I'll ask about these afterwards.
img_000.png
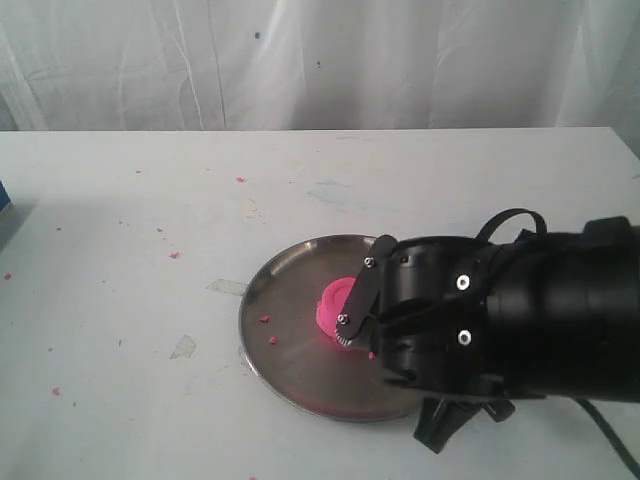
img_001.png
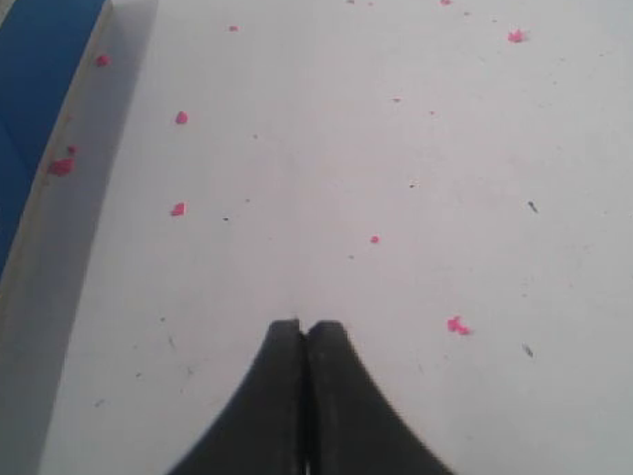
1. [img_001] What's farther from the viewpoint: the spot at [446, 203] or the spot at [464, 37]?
The spot at [464, 37].
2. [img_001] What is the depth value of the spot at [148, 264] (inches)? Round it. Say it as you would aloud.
Twelve inches.
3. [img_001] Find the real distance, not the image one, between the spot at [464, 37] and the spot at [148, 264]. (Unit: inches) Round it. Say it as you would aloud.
Nine inches.
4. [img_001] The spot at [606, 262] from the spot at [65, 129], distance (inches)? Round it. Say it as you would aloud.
Eleven inches.
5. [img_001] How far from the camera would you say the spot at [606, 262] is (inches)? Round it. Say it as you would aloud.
Eleven inches.
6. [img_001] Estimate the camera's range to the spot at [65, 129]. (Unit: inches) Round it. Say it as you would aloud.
Fifteen inches.
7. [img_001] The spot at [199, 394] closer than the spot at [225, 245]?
Yes.
